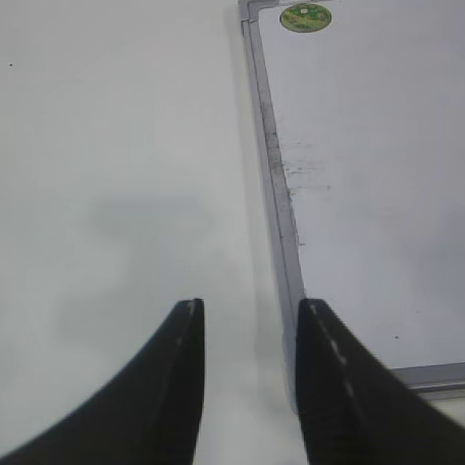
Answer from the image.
What's the spacing between the jaw tips and the board located at (418,110)? No need to be exact.
Answer:
~0.38 m
